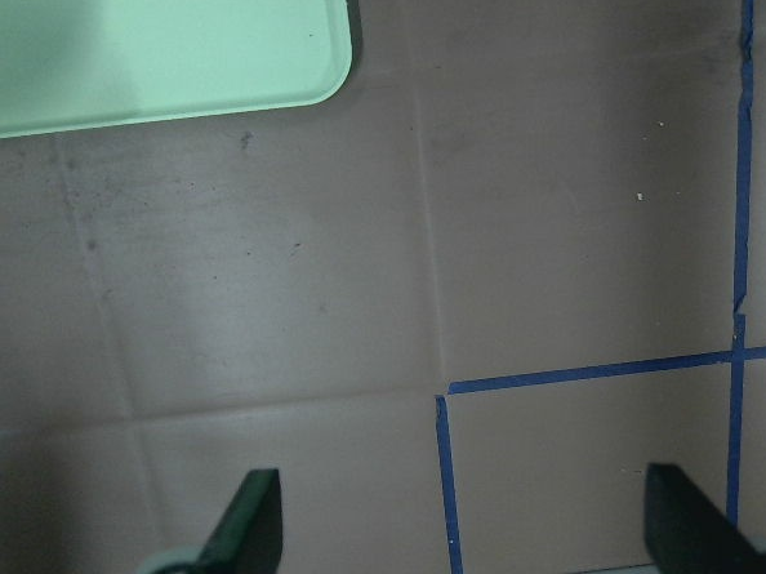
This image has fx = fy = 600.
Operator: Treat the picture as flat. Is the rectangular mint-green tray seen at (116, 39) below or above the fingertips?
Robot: The rectangular mint-green tray seen at (116, 39) appears above the fingertips in the picture.
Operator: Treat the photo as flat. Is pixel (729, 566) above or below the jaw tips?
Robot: Pixel (729, 566) appears below the jaw tips in the photo.
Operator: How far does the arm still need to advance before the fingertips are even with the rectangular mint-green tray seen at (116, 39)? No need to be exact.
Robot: Something like 10 inches.
